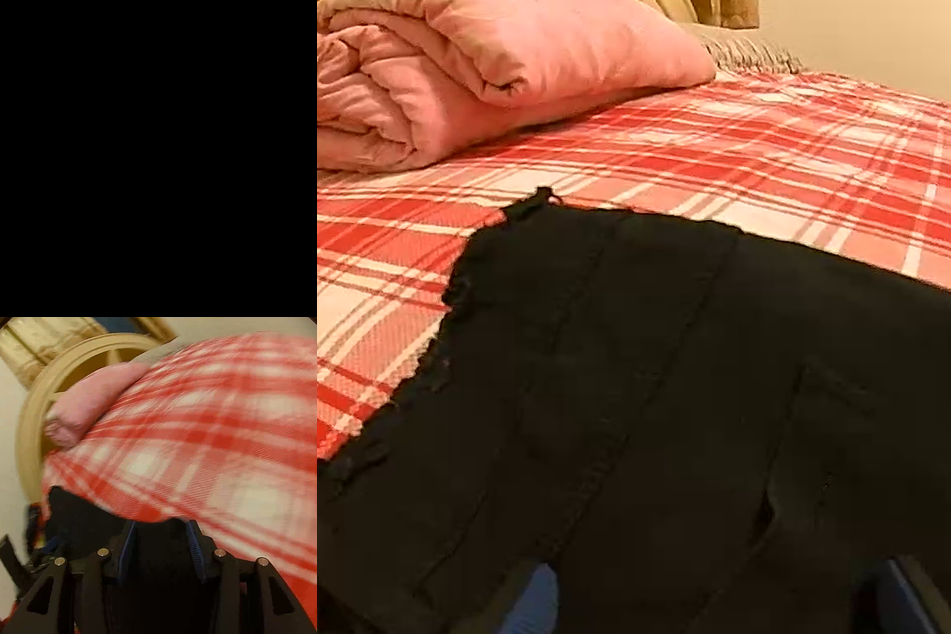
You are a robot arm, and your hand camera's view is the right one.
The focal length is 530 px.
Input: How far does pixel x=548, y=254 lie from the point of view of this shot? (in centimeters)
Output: 14.2
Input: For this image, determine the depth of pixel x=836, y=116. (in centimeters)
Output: 60.3
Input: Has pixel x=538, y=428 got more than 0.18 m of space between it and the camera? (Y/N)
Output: N
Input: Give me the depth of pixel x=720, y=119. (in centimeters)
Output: 53.0
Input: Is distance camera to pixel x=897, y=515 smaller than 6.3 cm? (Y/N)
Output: N
